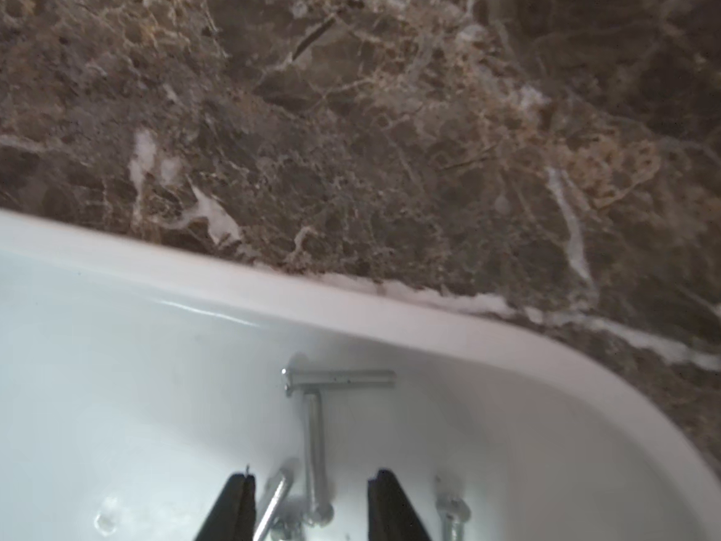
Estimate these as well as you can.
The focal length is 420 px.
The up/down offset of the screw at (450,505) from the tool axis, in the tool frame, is 2.6 cm down.
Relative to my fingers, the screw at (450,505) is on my right.
